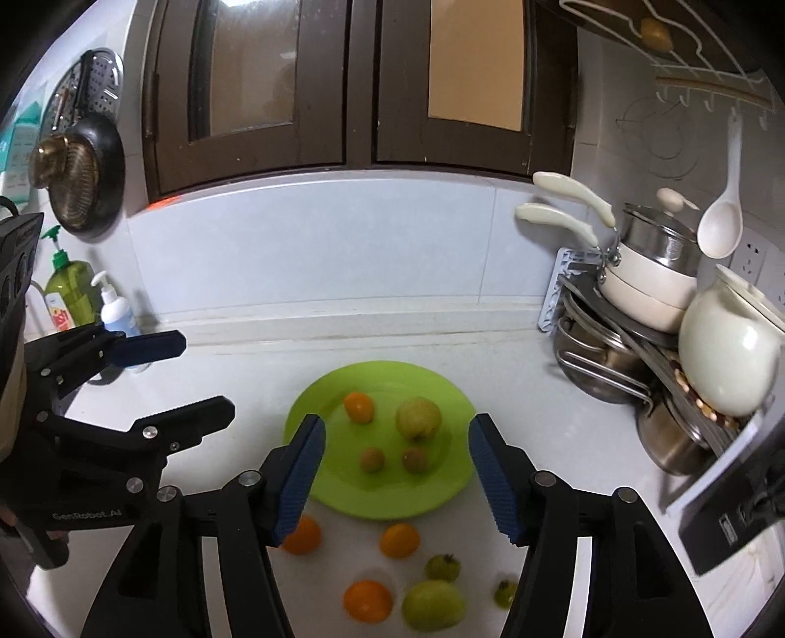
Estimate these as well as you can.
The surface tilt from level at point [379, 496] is 18°.
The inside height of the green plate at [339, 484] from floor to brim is 0.6 inches.
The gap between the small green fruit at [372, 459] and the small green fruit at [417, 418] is 1.2 inches.
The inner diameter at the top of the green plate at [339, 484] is 7.8 inches.
